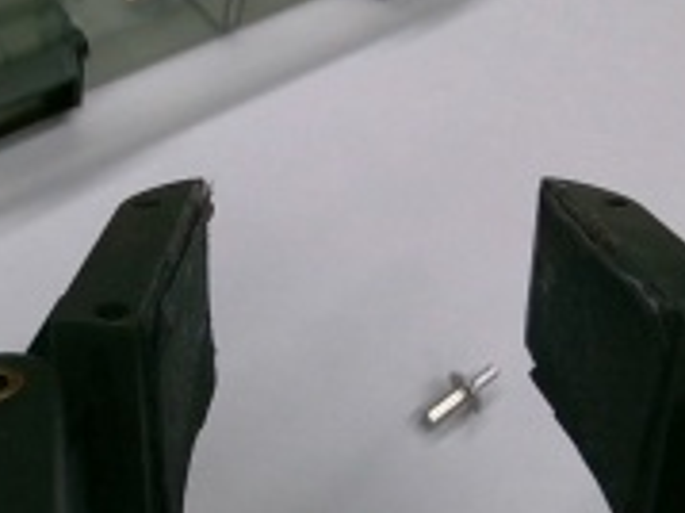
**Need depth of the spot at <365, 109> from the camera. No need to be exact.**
about 8 inches

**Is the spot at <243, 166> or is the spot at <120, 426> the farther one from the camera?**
the spot at <243, 166>

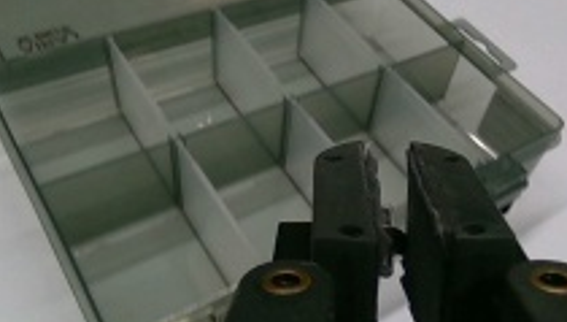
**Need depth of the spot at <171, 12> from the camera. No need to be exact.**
about 13 inches

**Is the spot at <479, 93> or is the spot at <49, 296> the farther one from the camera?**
the spot at <479, 93>

